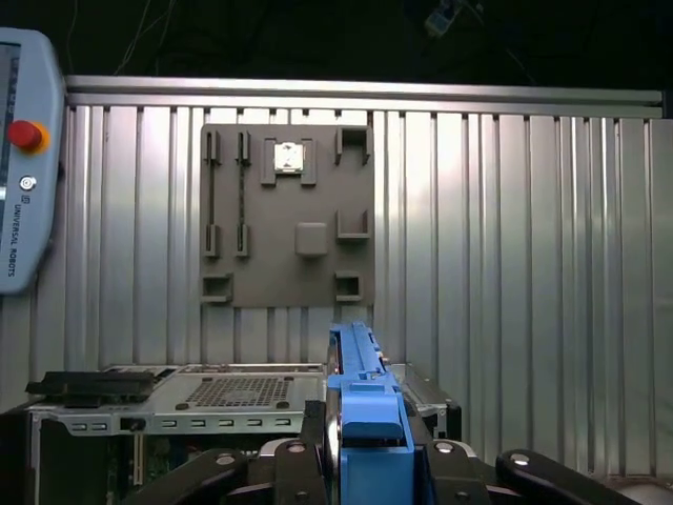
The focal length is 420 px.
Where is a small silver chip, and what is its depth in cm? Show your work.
Location: (288, 153)
Endpoints: (289, 142), (289, 173)
Apparent size = 173 - 142 = 31 px
Physical size ~ 3.6 cm
Depth = focal length * physical size / apparent size = 420 * 3.6 / 31 = 48.8 cm
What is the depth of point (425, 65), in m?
1.353
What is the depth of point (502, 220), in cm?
51.7
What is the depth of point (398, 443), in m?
0.117
